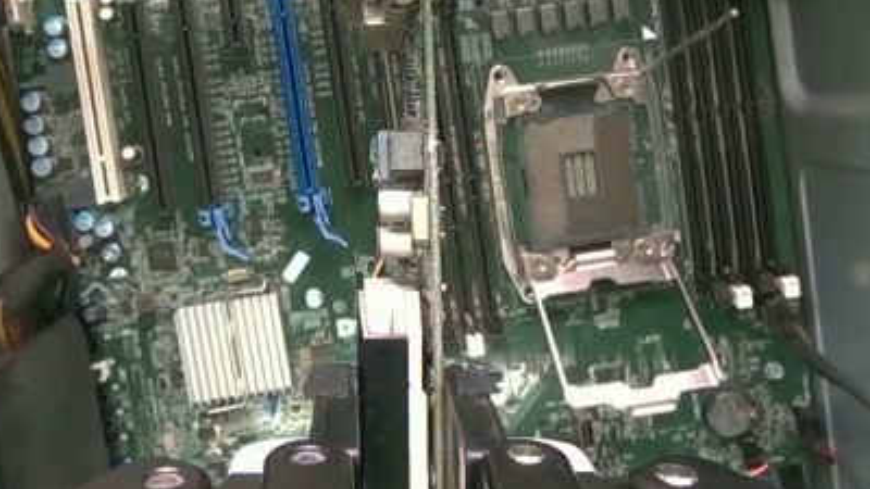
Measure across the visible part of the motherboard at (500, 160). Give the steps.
Physical span: about 30.5 cm
Endpoints: (77, 237), (777, 111)
Span in pixels = sqrt((777 - 77)^2 + (237 - 111)^2) = 711 px
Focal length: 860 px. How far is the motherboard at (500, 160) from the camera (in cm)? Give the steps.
Depth = focal length * physical span / span in pixels = 860 * 30.5 / 711 = 36.9 cm
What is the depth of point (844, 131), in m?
0.332
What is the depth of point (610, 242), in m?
0.368
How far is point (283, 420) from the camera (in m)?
0.364
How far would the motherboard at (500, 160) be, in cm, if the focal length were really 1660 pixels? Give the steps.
Depth = focal length * physical span / span in pixels = 1660 * 30.5 / 711 = 71.2 cm
